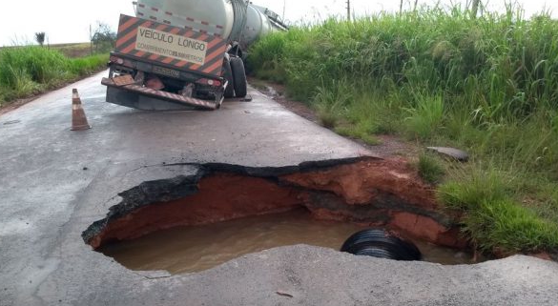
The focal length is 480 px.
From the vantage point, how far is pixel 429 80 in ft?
23.1

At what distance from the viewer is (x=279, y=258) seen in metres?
3.10

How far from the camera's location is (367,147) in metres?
5.79

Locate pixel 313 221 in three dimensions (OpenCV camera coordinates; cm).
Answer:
(36, 71, 502)

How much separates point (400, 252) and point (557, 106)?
2995 mm

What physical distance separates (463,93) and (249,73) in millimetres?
9821

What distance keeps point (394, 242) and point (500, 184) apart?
99cm

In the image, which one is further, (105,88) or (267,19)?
(267,19)

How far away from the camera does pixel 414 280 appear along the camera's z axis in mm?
2846

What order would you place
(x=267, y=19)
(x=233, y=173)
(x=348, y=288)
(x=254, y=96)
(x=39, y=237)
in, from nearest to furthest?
(x=348, y=288) → (x=39, y=237) → (x=233, y=173) → (x=254, y=96) → (x=267, y=19)

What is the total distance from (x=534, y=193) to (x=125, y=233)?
11.8 ft

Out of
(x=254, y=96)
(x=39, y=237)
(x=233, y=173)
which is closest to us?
(x=39, y=237)

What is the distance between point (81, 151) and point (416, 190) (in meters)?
3.96

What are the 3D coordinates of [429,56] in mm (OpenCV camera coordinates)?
(2277, -1455, 7257)

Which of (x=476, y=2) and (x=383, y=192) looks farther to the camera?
(x=476, y=2)

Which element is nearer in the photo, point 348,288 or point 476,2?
point 348,288

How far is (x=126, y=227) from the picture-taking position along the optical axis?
14.4ft

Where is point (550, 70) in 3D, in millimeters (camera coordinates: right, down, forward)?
(3120, -952, 5484)

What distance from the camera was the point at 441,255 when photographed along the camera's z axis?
4.15m

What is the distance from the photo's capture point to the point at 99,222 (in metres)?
3.75

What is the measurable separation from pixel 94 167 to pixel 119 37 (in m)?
3.78

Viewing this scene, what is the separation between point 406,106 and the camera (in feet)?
23.1

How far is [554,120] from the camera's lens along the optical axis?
16.4ft
